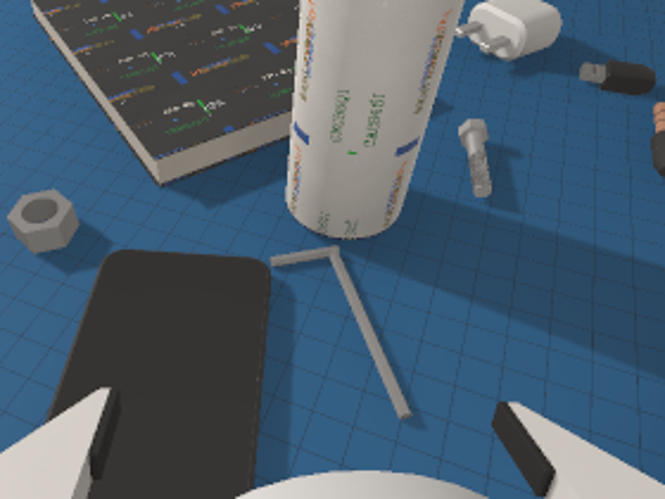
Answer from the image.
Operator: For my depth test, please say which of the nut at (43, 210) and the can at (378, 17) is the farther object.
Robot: It's the nut.
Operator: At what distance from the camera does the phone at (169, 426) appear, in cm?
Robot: 16.7 cm from the camera.
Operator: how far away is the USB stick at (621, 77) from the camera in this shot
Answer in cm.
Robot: The depth is 34.5 cm.
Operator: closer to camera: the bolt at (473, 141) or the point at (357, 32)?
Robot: The point at (357, 32), I think.
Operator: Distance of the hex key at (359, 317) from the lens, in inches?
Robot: Depth: 8.5 in.
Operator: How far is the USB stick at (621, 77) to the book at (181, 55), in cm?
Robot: I'd say 24.6 cm.
